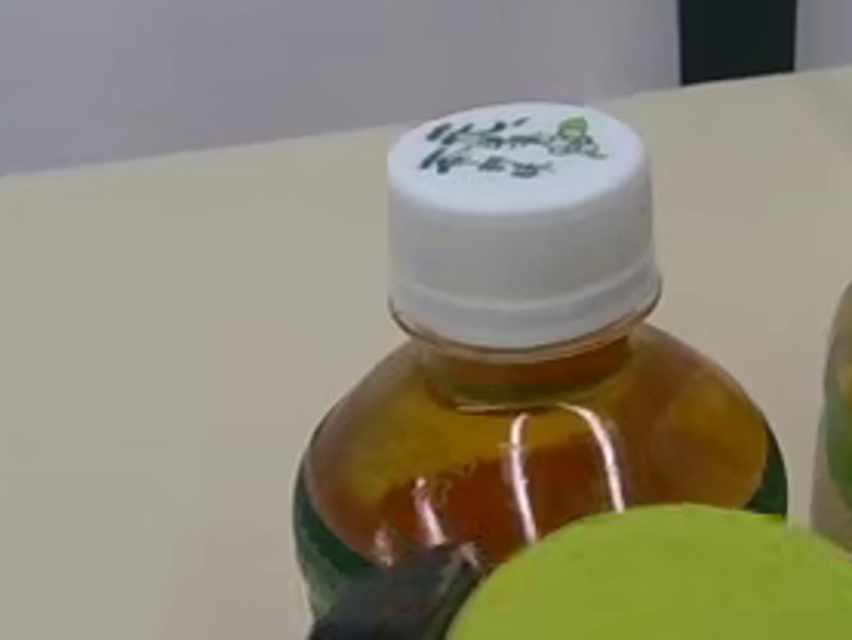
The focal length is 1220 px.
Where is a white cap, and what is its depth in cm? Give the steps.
Pixel: (518, 204)
Edges: (389, 237), (650, 216)
Size in pixels = sqrt((650 - 389)**2 + (237 - 216)**2) = 262 px
True size ~ 2.7 cm
Depth = focal length * true size / size in pixels = 1220 * 2.7 / 262 = 12.6 cm
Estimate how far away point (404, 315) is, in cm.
13.0
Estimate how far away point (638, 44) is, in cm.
72.0
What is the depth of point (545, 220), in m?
0.117
